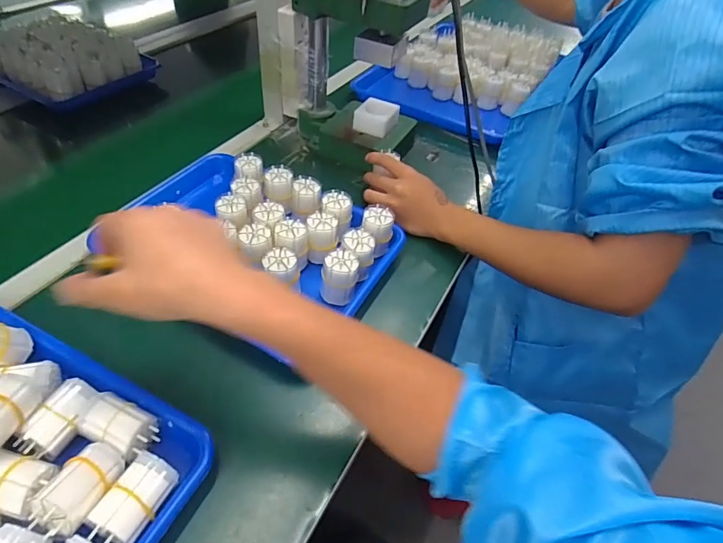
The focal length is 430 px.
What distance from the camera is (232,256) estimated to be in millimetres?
295

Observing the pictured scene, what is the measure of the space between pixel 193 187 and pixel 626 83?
1.729 ft

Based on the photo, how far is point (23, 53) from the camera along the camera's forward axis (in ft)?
2.469

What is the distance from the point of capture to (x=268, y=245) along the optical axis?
48.0cm

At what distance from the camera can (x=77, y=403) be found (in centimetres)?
35.1

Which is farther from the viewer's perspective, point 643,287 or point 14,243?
point 14,243

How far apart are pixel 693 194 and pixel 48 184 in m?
1.909

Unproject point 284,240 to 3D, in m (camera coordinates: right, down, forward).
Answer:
(-0.088, -0.035, 0.479)

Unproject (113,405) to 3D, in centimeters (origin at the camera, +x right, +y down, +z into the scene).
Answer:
(-21.0, 11.3, 34.8)

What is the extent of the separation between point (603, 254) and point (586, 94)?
163 millimetres

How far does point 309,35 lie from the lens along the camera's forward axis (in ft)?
2.138

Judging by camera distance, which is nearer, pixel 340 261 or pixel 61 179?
pixel 340 261

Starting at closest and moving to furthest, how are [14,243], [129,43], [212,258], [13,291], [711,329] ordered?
[212,258], [13,291], [711,329], [129,43], [14,243]

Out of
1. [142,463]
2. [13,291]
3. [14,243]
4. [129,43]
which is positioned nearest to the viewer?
[142,463]

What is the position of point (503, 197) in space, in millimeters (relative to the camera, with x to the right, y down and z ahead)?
(202, -106, 630)

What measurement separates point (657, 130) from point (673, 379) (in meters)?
0.379

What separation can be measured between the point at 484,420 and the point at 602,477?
0.243 ft

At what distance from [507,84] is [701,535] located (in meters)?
0.832

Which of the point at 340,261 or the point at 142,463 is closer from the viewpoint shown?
the point at 142,463

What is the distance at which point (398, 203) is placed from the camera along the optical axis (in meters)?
0.576

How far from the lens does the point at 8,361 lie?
1.225ft

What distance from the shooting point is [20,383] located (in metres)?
0.330

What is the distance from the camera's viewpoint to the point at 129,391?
1.226 feet
